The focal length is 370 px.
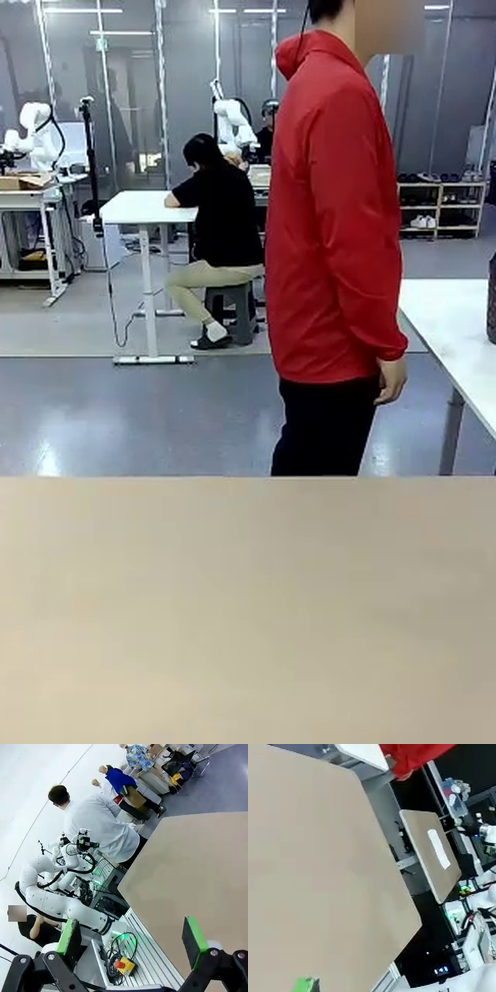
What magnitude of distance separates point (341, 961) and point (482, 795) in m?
4.414

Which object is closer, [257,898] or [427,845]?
[257,898]

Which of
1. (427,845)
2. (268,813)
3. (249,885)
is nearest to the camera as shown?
(249,885)

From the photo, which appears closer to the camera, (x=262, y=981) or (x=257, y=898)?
(x=262, y=981)

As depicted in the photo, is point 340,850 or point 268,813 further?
point 340,850

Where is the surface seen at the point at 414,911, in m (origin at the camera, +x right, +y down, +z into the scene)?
(0.140, 0.148, 1.241)

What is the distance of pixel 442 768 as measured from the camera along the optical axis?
481.0 centimetres

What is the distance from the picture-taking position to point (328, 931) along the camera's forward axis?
0.729m

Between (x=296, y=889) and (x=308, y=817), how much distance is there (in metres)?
0.217

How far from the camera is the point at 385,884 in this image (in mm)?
1113

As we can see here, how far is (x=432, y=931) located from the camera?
2151mm

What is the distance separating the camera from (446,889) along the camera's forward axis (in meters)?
2.334

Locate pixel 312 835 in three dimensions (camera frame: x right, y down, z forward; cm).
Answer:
(-13.4, -7.3, 82.7)

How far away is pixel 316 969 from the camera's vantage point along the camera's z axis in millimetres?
642

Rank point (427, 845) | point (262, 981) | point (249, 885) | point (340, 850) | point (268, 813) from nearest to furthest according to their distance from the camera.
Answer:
point (262, 981)
point (249, 885)
point (268, 813)
point (340, 850)
point (427, 845)

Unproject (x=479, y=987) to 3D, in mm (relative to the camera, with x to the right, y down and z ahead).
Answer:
(315, 356, 1028)

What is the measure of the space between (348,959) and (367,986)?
0.252 ft

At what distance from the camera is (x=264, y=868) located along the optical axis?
0.626m

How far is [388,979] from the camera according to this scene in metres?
1.177

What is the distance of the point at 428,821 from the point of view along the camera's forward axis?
2.595 meters

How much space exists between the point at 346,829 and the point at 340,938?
35.7 centimetres

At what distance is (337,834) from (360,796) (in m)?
0.322

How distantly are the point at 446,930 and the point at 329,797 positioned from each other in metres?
1.326
